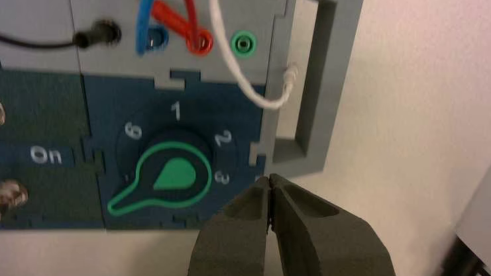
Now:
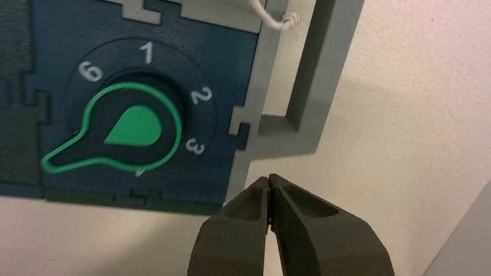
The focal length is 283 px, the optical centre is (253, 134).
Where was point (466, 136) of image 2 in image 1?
[488, 62]
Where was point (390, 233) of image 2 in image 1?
[421, 175]
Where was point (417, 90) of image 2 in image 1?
[429, 22]
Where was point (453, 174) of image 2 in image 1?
[480, 105]
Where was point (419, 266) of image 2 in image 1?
[455, 205]
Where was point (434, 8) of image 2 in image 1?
out of view
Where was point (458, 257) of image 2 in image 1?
out of view
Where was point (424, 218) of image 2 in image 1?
[454, 155]
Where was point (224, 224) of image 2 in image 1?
on the gripper
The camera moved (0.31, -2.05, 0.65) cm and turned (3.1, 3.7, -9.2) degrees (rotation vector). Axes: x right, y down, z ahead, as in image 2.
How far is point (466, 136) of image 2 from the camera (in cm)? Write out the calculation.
Same point in image 1: (488, 62)
Lens distortion: small
Corrected for the turn = (488, 62) rotated by (-3.1, -3.7, 9.2) degrees = (464, 116)
Shift in y = 116 - 136 = -20 px
Pixels from centre = 116 - 134 = -18 px
Depth = (focal length * move down - pixels from centre * move ahead) / shift = (283 * (-2.05) - (-18) * 0.65) / (-20) = (-580.15 - (-11.7)) / (-20) = -568.45 / (-20) = 28.4 cm
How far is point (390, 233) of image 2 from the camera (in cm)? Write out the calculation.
Same point in image 1: (421, 175)
Lens distortion: small
Corrected for the turn = (421, 175) rotated by (-3.1, -3.7, 9.2) degrees = (389, 213)
Shift in y = 213 - 233 = -20 px
Pixels from centre = 213 - 134 = 79 px
Depth = (focal length * move down - pixels from centre * move ahead) / shift = (283 * (-2.05) - 79 * 0.65) / (-20) = (-580.15 - 51.35) / (-20) = -631.5 / (-20) = 31.6 cm
